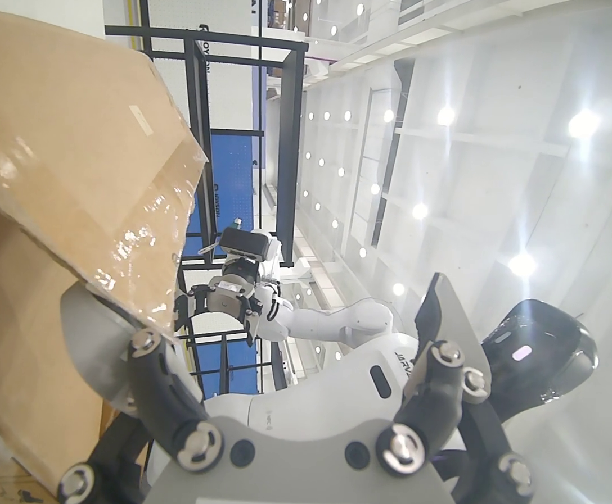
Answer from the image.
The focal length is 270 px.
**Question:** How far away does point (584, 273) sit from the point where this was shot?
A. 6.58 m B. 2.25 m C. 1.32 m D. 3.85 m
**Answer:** D

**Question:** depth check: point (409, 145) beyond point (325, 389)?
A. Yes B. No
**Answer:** A

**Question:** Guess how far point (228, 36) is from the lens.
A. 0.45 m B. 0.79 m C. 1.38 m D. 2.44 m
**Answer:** B

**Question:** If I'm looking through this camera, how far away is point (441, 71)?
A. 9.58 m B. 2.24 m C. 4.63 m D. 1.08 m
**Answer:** C

